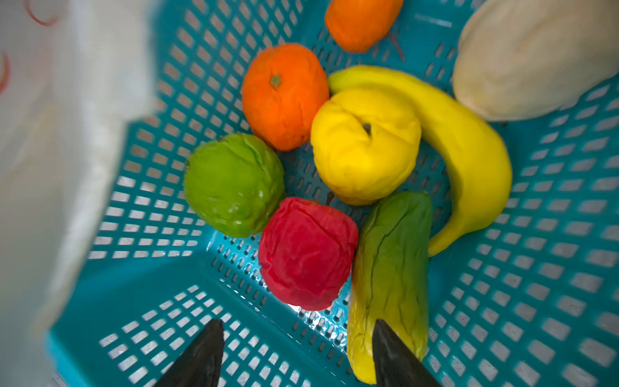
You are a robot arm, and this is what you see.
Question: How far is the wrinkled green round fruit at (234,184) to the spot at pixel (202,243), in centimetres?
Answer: About 10.5 centimetres.

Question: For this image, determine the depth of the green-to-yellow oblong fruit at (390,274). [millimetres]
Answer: About 132 millimetres.

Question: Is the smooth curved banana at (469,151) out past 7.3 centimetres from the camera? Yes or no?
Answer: Yes.

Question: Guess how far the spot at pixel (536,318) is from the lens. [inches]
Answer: About 3.8 inches.

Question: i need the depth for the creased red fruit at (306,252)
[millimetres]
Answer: About 131 millimetres.

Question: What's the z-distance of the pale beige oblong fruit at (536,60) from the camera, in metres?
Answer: About 0.107 metres.

